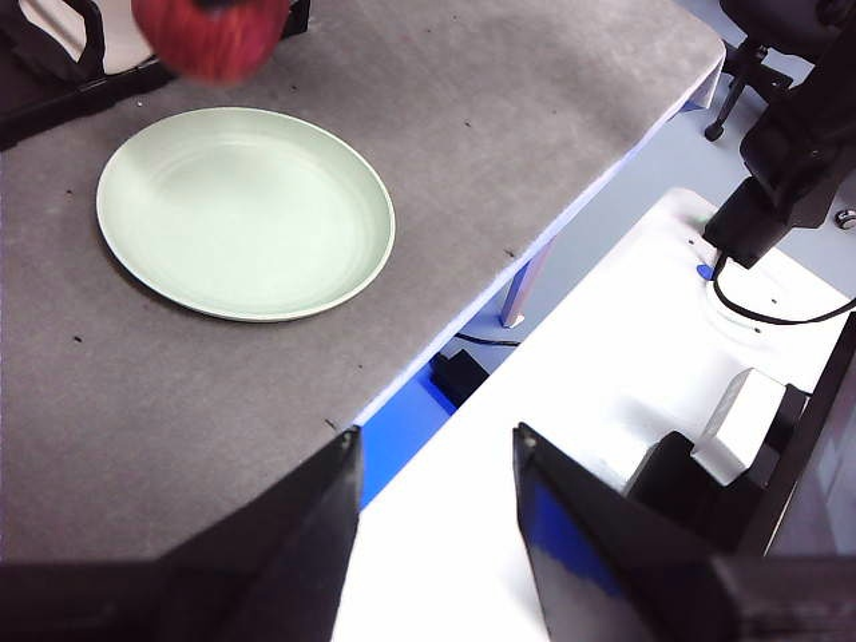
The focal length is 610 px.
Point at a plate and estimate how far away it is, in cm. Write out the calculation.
Position in the image: (244, 210)
Edges: (96, 214), (393, 214)
Size in pixels = 393 - 96 = 297 px
Physical size ≈ 19.6 cm
Depth = focal length * physical size / size in pixels = 610 * 19.6 / 297 = 40.3 cm
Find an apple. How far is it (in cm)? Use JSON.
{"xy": [213, 35], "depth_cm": 32.8}
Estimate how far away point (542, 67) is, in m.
0.668
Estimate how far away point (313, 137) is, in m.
0.483
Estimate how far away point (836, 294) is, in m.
0.587
